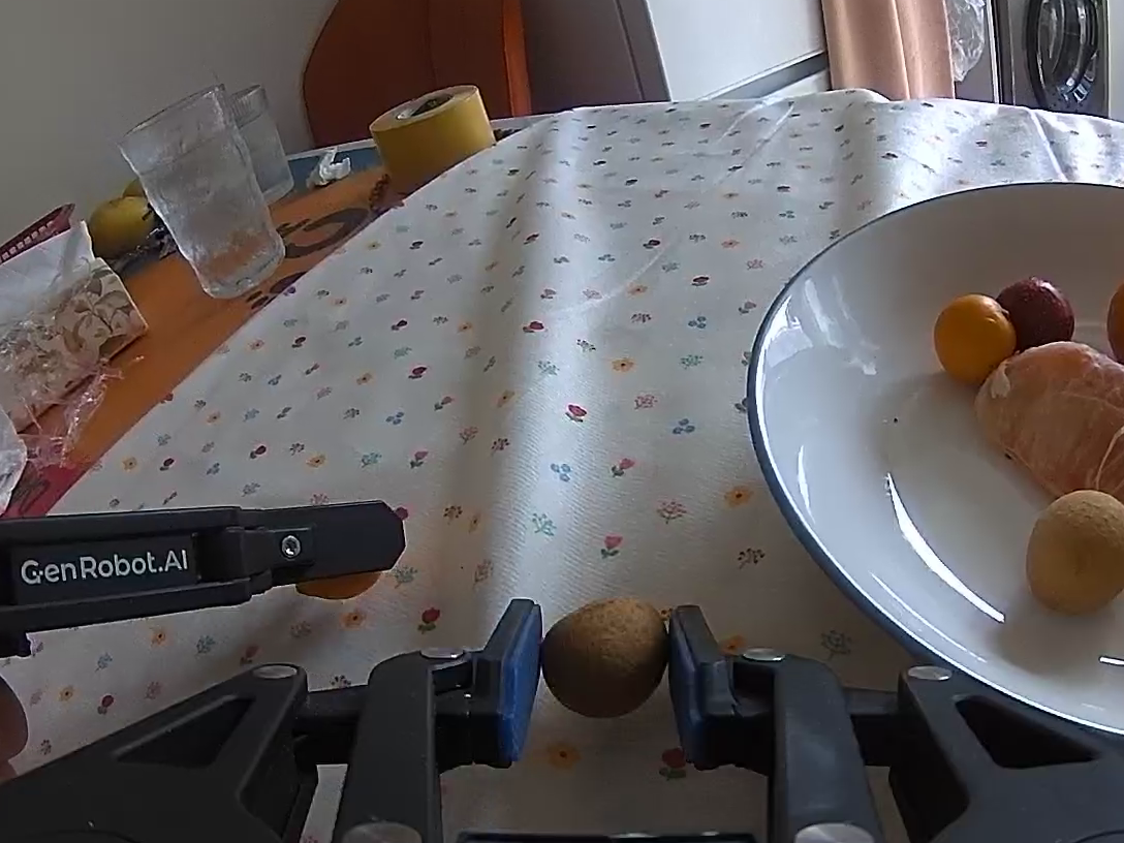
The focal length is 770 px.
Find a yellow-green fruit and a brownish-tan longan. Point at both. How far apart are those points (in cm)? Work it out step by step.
Yellow-green fruit: pixel (117, 221), depth: about 62.3 cm
Brownish-tan longan: pixel (603, 658), depth: about 12.4 cm
Difference across the image: about 54.2 cm
Depth difference = 62.3 - 12.4 = 49.9 cm
Distance = sqrt(difference across the image^2 + depth difference^2) = sqrt(54.2^2 + 49.9^2) = 73.7 cm
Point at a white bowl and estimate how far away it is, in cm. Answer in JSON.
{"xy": [835, 395], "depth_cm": 20.2}
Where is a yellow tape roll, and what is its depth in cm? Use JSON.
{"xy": [430, 134], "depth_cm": 46.9}
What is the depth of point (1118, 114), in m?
1.70
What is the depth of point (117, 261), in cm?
62.6
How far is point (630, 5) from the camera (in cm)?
87.6
